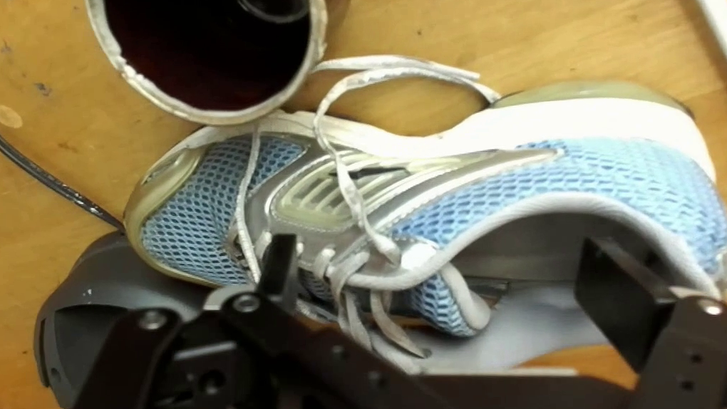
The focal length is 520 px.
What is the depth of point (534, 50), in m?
0.22
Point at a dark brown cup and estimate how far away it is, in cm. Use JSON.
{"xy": [214, 11], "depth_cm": 22.0}
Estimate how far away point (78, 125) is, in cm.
29.9
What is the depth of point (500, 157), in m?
0.19
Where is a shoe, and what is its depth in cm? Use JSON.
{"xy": [442, 221], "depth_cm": 16.9}
